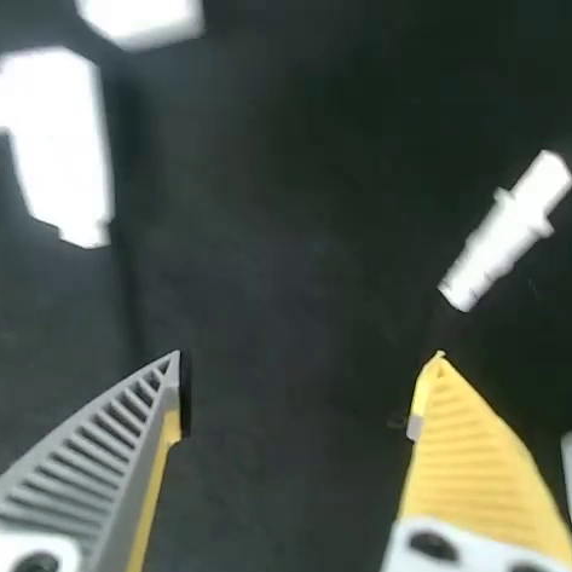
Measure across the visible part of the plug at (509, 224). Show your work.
True size ≈ 5.5 cm
Edges: (439, 290), (568, 170)
Size in pixels = √((568 - 439)² + (290 - 170)²) = 176 px
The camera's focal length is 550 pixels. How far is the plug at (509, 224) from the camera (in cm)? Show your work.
Distance from the camera = focal length · true size / size in pixels = 550 · 5.5 / 176 = 17.2 cm
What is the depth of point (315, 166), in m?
0.178
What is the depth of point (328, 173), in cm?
17.9
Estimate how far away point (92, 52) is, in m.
0.175
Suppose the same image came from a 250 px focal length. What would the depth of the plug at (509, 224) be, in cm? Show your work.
Distance from the camera = focal length · true size / size in pixels = 250 · 5.5 / 176 = 7.8 cm
